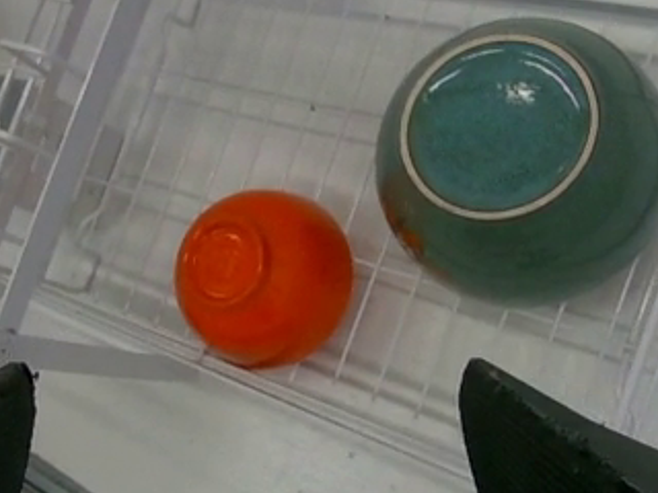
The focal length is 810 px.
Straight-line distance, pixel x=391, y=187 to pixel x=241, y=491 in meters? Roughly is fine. Somewhere around 0.23 meters.
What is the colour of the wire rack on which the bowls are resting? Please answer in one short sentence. The wire rack is white.
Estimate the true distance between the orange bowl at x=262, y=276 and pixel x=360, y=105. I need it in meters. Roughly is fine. Around 0.16 meters.
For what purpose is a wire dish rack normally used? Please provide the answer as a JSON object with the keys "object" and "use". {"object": "wire dish rack", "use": "holding dishes while they drain and dry"}
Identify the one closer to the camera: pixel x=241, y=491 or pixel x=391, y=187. Should be pixel x=391, y=187.
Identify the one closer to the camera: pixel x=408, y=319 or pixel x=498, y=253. Pixel x=498, y=253, I think.
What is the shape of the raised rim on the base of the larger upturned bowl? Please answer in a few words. A circular ring.
